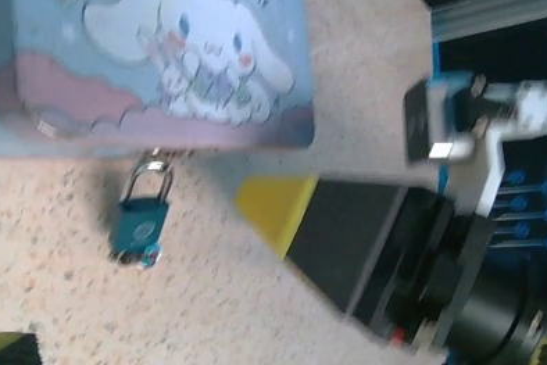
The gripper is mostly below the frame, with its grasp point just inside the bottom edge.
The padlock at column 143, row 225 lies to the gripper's left.
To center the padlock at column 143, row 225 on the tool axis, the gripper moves 2.5 inches to the left and 2.5 inches down.
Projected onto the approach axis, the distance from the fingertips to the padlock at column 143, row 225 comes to 5.4 inches.
